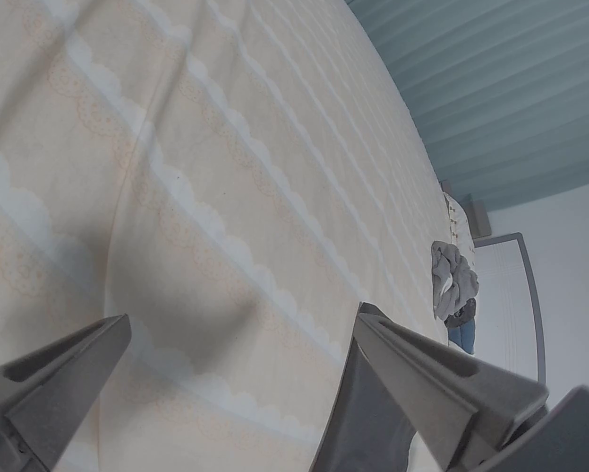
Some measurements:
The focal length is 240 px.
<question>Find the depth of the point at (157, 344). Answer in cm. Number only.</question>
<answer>11</answer>
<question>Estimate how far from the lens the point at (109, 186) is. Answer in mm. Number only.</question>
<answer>94</answer>
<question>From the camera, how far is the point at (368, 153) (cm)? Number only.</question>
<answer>39</answer>
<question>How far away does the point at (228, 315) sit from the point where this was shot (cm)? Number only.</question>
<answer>14</answer>
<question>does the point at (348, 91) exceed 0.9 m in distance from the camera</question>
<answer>no</answer>
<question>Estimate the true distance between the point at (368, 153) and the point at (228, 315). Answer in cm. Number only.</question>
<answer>34</answer>
